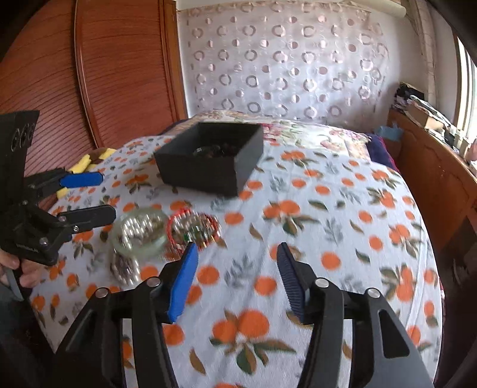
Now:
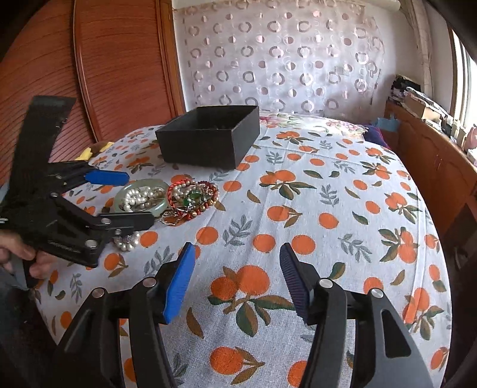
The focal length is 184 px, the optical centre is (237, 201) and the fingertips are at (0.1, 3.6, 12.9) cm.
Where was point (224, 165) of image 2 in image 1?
[225, 191]
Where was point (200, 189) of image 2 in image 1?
[200, 221]
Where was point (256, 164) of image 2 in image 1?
[259, 192]
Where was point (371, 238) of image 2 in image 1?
[371, 278]
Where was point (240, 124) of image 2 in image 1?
[243, 151]
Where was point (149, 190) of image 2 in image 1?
[147, 219]
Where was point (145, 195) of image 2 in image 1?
[144, 226]
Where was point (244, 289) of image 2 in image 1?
[244, 332]
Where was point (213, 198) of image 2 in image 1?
[215, 233]
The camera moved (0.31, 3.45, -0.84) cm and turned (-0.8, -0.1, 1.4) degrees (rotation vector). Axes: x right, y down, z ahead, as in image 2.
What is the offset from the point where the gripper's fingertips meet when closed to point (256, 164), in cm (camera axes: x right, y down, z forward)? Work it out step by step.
Same point in image 1: (259, 192)
Lens distortion: small
Corrected for the turn = (259, 192) rotated by (0.8, 0.1, -1.4) degrees = (259, 189)
Disparity in y = 189 - 164 = 25 px
Pixels from centre = 189 - 201 = -12 px
Depth = (focal length * move down - pixels from centre * move ahead) / disparity = (184 * 3.45 - (-12) * (-0.84)) / 25 = (634.8 - 10.08) / 25 = 624.72 / 25 = 25.0 cm
Right of the camera = (x - centre x) * depth / focal length = (256 - 237) * 25.0 / 184 = 2.6 cm
Down from the camera = (y - centre y) * depth / focal length = (164 - 201) * 25.0 / 184 = -5.0 cm
From the fingertips = (right, down, depth) - fingertips = (2.6, -5.0, 25.0) - (0.1, 3.6, 12.9) = (2.5, -8.6, 12.1) cm
Between the fingers? no
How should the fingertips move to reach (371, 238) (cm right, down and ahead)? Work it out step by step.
Same point in image 1: (371, 278)
Lens distortion: too large to triangulate
Depth ~ 14.2 cm
Right of the camera ~ 13.0 cm
Down from the camera ~ 3.6 cm
From the fingertips = (right, down, depth) - fingertips = (13.0, 3.6, 14.2) - (0.1, 3.6, 12.9) = (12.9, 0.0, 1.3) cm
Between the fingers? no
